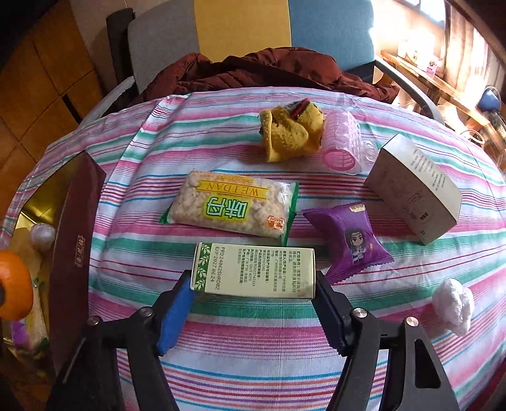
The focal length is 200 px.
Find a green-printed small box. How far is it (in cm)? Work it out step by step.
Pixel: (256, 270)
Edges: (252, 297), (255, 245)
Size in pixels = √((255 − 252)² + (297 − 245)²) = 52 px
Physical size ≈ 2.9 cm
Distance = focal length × physical size / size in pixels = 200 × 2.9 / 52 = 11.2 cm
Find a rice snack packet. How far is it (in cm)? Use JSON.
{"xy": [233, 208], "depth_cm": 14.8}
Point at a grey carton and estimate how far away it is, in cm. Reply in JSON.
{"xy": [414, 190], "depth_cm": 12.5}
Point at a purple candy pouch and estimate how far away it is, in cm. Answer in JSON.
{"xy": [348, 240], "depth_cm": 12.1}
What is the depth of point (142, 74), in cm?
63.3
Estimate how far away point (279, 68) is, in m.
0.32
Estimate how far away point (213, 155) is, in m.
0.21
